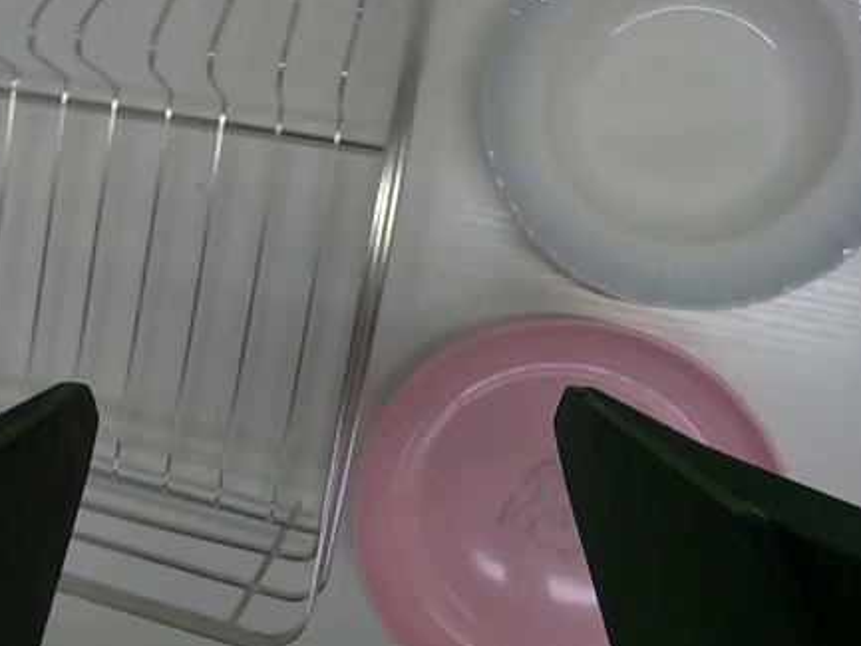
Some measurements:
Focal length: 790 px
Q1. For the white plate @ x=706, y=90, the stationary target, which direction must the pink plate @ x=537, y=519 be moved horizontally in the image?
a: left
b: right
A1. b: right

Q2. vertically in the picture, does the white plate @ x=706, y=90 go down or up to reach the pink plate @ x=537, y=519?
a: up
b: down
A2. b: down

